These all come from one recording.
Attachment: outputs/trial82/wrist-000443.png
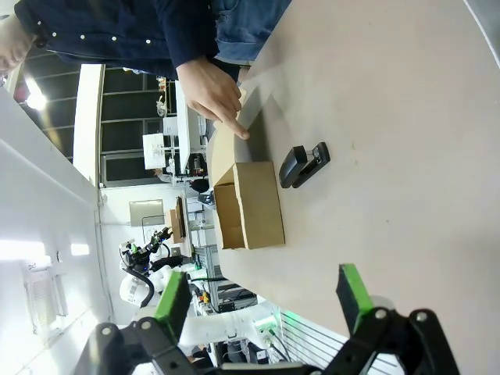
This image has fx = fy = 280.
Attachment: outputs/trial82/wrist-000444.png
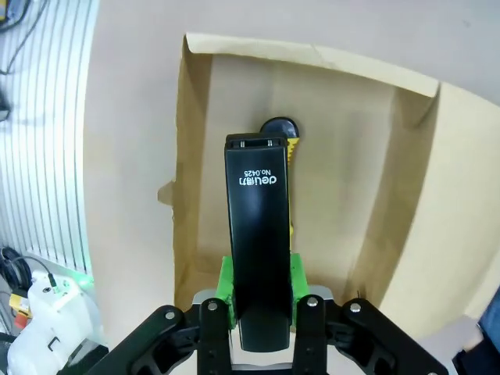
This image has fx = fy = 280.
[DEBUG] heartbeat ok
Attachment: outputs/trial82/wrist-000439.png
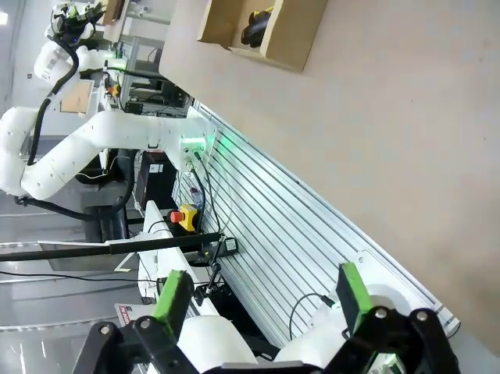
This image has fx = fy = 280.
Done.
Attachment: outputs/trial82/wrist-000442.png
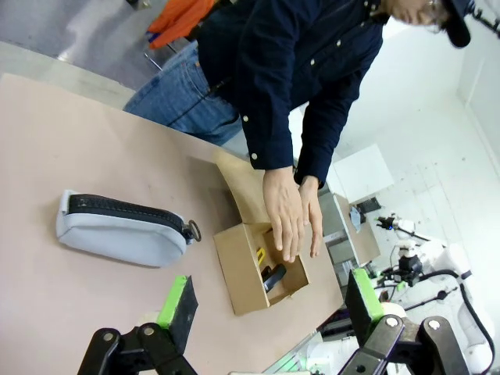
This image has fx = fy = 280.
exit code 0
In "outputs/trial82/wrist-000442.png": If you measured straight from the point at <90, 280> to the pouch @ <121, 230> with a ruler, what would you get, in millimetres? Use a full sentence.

The vector from the point at <90, 280> to the pouch @ <121, 230> has a length of 91 mm.

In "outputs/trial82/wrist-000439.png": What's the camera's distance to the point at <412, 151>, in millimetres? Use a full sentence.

The camera is separated from the point at <412, 151> by 295 mm.

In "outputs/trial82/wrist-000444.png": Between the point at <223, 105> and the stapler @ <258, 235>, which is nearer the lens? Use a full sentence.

For the stapler @ <258, 235> versus the point at <223, 105>, closer to the camera is the stapler @ <258, 235>.

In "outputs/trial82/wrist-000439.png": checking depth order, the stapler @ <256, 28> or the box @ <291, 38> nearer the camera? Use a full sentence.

The nearer to the camera, of the stapler @ <256, 28> and the box @ <291, 38>, is the box.

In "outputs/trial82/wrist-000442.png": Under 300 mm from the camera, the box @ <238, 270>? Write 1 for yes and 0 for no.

0

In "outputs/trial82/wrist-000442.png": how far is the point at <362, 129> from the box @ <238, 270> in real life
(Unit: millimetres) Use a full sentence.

The box @ <238, 270> and the point at <362, 129> sit about 3079 mm from each other.

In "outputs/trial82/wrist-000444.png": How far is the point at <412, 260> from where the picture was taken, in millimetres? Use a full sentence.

In camera coordinates, the point at <412, 260> has a depth of 198 mm.

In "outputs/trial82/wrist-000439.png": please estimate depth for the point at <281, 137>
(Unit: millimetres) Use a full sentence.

Looking through the camera, the point at <281, 137> is about 471 mm away.

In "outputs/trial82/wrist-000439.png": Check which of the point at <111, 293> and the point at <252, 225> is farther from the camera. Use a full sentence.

In terms of distance to the camera, between the point at <111, 293> and the point at <252, 225> the larger belongs to the point at <111, 293>.

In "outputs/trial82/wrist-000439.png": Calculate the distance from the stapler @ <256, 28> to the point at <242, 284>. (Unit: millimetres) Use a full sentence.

The direct distance between the stapler @ <256, 28> and the point at <242, 284> works out to 675 mm.

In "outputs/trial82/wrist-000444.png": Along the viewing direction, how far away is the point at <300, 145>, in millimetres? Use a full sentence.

The distance from the camera to the point at <300, 145> is 265 mm.

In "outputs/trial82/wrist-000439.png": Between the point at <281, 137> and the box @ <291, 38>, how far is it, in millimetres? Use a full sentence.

From the box @ <291, 38> to the point at <281, 137> it is 168 mm.

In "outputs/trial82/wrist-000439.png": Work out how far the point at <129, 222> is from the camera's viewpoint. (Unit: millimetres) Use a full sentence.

The point at <129, 222> lies at roughly 2633 mm from the camera.

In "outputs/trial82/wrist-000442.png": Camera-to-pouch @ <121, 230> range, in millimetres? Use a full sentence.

The distance between the camera and the pouch @ <121, 230> comes out to 363 mm.

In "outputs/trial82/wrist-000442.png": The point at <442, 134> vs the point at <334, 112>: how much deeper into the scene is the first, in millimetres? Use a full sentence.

The depth of the point at <442, 134> minus the depth of the point at <334, 112> comes out to 2113 mm.

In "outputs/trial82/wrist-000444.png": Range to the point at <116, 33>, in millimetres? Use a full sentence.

Measured from the camera, the point at <116, 33> is 248 mm away.

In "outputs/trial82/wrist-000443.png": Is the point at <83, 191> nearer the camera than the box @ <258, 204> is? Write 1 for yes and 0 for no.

0

